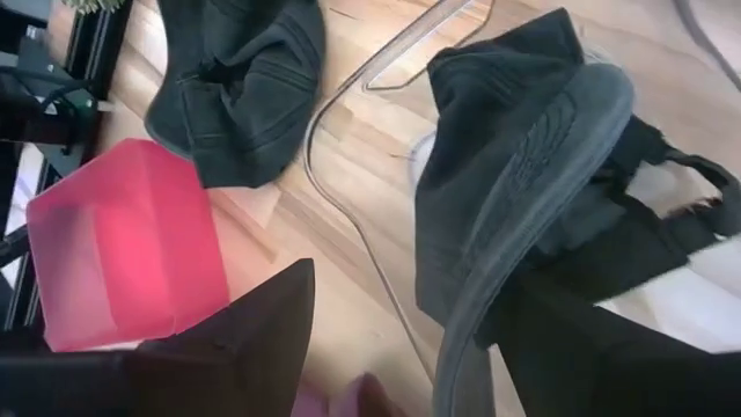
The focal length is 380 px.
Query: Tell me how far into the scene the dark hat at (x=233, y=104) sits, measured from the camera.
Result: 12.7 inches
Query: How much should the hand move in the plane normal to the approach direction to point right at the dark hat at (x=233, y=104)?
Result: left 5.0 inches; up 1.1 inches
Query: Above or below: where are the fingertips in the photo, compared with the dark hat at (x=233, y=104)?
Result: below
